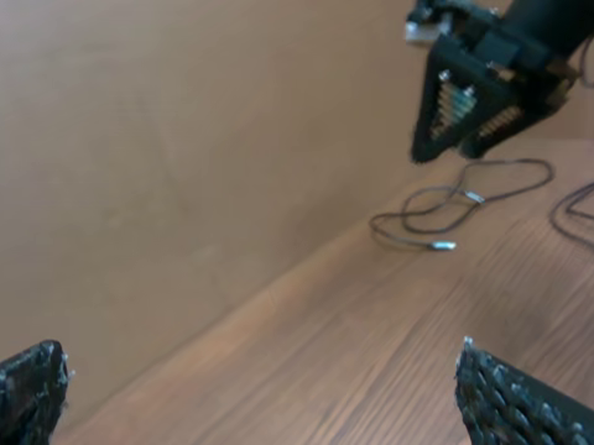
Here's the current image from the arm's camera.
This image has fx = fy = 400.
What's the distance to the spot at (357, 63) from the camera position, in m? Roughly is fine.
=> roughly 0.74 metres
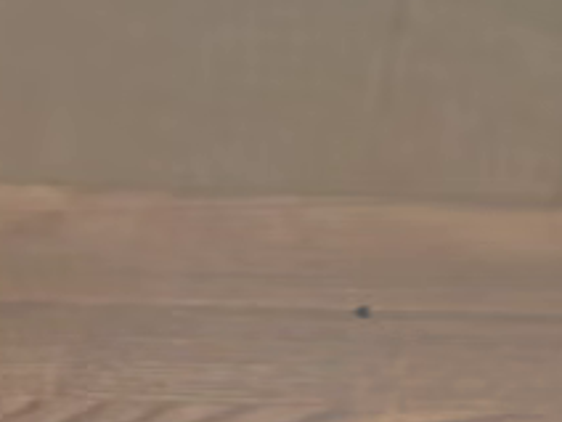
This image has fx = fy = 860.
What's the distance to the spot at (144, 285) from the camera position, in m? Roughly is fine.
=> roughly 0.49 metres
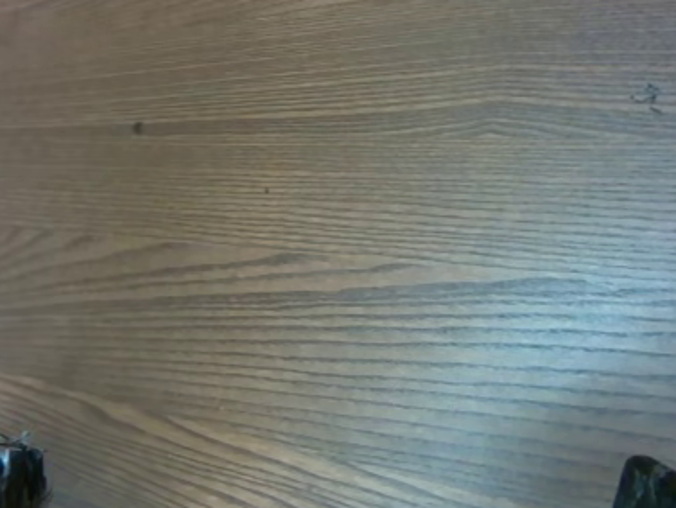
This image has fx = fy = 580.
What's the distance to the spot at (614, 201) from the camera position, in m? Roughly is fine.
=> roughly 0.31 metres
